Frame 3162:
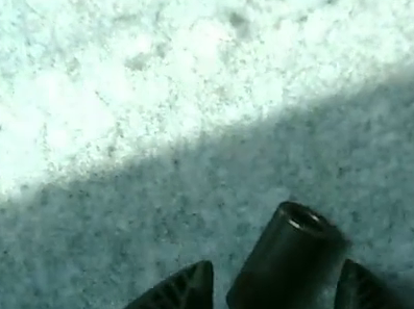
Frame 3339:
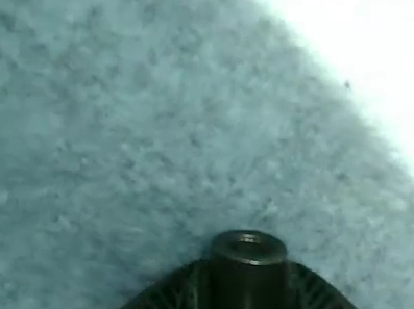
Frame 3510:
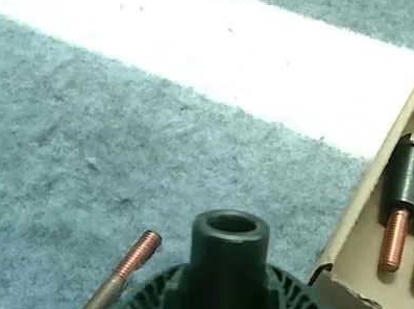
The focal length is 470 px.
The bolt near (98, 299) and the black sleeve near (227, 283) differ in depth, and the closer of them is the black sleeve.
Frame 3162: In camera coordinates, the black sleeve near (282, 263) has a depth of 122 mm.
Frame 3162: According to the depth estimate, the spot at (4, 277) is 185 mm from the camera.
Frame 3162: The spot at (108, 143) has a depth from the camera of 156 mm.
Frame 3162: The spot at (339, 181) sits 127 mm from the camera.
